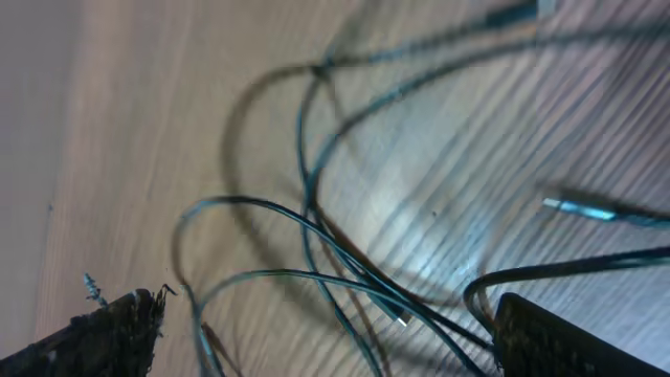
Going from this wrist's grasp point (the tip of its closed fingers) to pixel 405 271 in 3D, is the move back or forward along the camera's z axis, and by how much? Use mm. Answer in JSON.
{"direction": "forward", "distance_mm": 118}

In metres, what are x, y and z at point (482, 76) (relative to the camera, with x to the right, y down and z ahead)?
(0.079, -0.058, 0.179)

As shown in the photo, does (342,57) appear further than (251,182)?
No

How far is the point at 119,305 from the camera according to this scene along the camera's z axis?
8.1 cm

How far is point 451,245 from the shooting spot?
19.7 centimetres

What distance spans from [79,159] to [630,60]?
0.476 metres

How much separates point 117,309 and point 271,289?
0.633 ft

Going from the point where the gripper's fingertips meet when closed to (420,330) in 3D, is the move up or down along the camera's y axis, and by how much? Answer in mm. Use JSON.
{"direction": "down", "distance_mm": 56}

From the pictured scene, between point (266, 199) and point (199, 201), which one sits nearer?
point (266, 199)

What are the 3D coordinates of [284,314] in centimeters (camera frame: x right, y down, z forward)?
(-3.7, 9.9, 26.3)

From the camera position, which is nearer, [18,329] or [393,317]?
[393,317]

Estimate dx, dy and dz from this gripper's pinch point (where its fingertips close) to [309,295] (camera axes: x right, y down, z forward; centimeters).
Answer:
(-1.7, 4.5, 15.5)

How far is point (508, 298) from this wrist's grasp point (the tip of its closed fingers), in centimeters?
4.8

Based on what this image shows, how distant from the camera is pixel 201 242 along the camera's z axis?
0.975 feet

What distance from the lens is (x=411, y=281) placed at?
0.693ft

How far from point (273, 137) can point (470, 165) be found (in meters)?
0.135

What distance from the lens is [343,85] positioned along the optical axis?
216 mm

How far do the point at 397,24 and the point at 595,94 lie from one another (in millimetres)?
107

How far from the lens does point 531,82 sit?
0.169m

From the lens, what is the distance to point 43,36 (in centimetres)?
34.2

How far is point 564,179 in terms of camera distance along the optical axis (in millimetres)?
167

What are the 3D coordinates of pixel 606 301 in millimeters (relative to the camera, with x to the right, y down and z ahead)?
(135, 56, 165)

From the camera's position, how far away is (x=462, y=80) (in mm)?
183

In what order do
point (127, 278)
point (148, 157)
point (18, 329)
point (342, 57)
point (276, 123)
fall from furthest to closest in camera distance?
1. point (18, 329)
2. point (127, 278)
3. point (148, 157)
4. point (276, 123)
5. point (342, 57)

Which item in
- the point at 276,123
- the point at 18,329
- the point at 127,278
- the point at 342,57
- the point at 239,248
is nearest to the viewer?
the point at 342,57

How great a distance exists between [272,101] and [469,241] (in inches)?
6.30

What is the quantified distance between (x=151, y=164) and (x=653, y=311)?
36.6 cm
